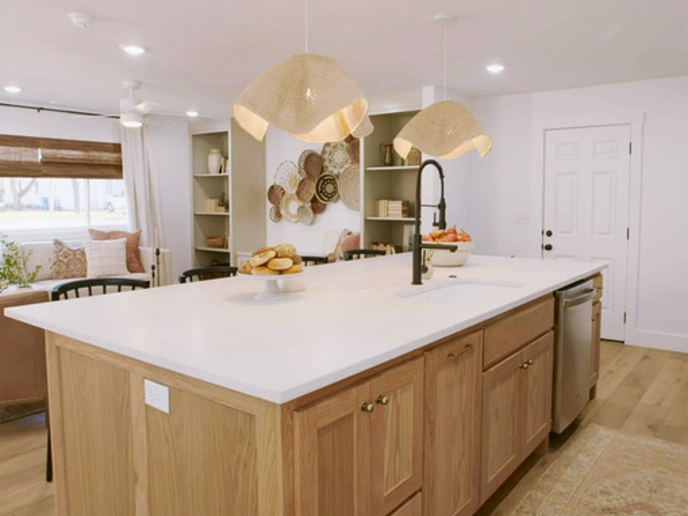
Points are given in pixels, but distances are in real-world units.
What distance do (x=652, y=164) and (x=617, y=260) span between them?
897 millimetres

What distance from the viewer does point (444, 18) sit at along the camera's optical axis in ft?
10.4

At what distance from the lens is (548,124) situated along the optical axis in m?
5.24

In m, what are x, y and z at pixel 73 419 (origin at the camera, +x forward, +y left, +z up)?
(1.98, 0.92, -0.55)

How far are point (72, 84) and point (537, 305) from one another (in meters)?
4.77

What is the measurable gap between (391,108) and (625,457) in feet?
12.7

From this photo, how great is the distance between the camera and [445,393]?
6.06 feet

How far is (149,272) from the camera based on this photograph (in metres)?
6.65

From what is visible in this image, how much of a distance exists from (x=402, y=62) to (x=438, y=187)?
1.35 metres

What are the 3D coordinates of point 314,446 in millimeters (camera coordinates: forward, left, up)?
(1354, 69, -453)

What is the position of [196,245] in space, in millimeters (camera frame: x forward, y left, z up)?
(8057, 2064, 181)

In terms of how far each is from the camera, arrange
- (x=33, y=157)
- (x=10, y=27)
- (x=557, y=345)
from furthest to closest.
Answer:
(x=33, y=157) → (x=10, y=27) → (x=557, y=345)

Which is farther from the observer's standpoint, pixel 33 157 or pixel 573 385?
pixel 33 157

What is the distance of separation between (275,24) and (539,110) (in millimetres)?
2973

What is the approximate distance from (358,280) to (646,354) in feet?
10.4

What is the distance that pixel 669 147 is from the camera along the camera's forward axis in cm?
461

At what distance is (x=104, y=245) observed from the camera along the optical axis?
251 inches

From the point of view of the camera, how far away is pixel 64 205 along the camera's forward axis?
22.8 ft

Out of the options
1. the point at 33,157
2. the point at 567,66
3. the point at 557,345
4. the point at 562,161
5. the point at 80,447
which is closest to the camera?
the point at 80,447

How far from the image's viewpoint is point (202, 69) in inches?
183

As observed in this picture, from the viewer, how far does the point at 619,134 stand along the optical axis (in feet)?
15.9

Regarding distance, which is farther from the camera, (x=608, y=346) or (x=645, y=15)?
(x=608, y=346)

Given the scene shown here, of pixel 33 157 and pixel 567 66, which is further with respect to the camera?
pixel 33 157
